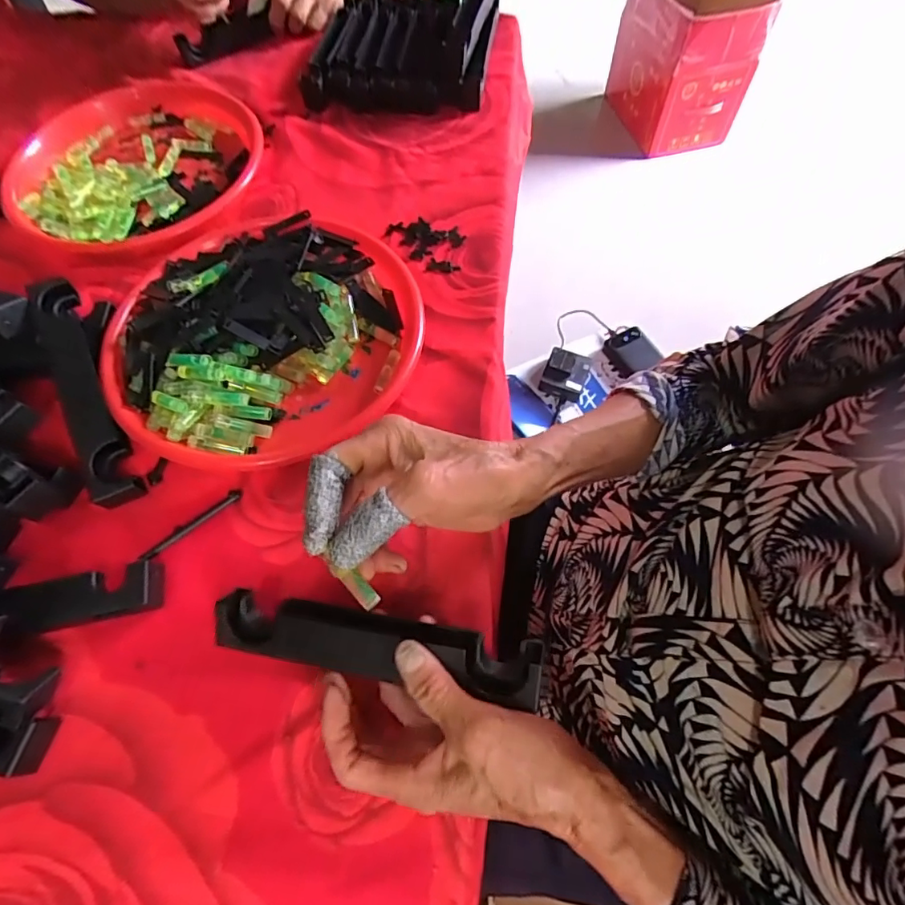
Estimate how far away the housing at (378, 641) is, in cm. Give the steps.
Edges: (217, 619), (540, 678)
Actual size ≈ 19.0 cm
Size in the image = sqrt((540 - 217)^2 + (678 - 619)^2) = 328 px
Focal length ≈ 510 px
Depth = focal length * actual size / size in the image = 510 * 19.0 / 328 = 29.5 cm
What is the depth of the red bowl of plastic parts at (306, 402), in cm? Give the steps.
Edges: (101, 348), (422, 348)
Actual size ≈ 26.2 cm
Size in the image = 422 - 101 = 321 px
Depth = focal length * actual size / size in the image = 510 * 26.2 / 321 = 41.6 cm
